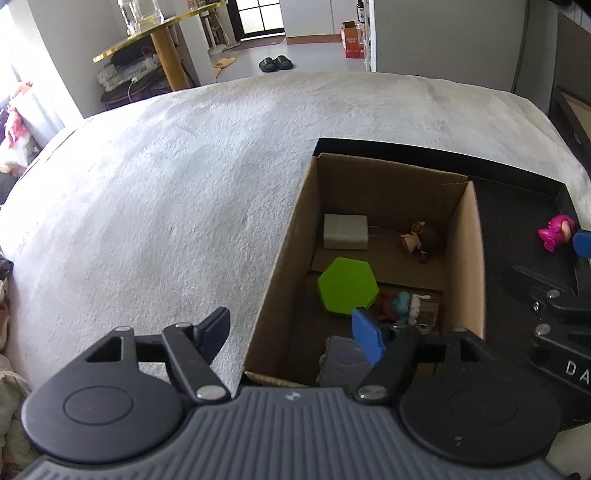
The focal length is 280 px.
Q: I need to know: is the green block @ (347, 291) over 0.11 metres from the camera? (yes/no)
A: Yes
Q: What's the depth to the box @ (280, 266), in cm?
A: 18.2 centimetres
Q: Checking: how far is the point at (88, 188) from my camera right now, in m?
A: 0.463 metres
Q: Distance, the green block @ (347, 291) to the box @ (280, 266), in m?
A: 0.058 metres
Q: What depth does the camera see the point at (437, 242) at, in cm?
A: 23.8 centimetres
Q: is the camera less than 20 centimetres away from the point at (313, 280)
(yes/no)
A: No
